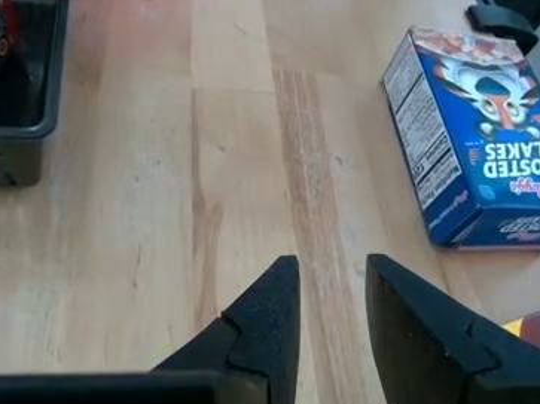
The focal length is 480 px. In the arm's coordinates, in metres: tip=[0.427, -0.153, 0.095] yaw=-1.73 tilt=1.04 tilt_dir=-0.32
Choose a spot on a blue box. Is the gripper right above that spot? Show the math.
Blue box: at (508, 192)
Spot straight below the gripper: (245, 387)
Offset right in the image ≈ 0.107 m
Offset up in the image ≈ 0.081 m
Image right, in the arm's axes = (cos(yaw), sin(yaw)) = (cos(-1.73), sin(-1.73)) = (-0.159, -0.987)
Image up, in the arm's axes = (-sin(yaw), cos(yaw)) = (0.987, -0.159)
Move = offset right * image right + offset up * image up = 0.107 * (-0.159, -0.987) + 0.081 * (0.987, -0.159) = (0.063, -0.118) m
Goal = tip + move = (0.427, -0.153) + (0.063, -0.118) = (0.490, -0.271) m
Distance to move = sqrt(0.063^2 + (-0.118)^2) = 0.134 m
Lined up (within 0.02 m)? 0.134 >= 0.02, so no
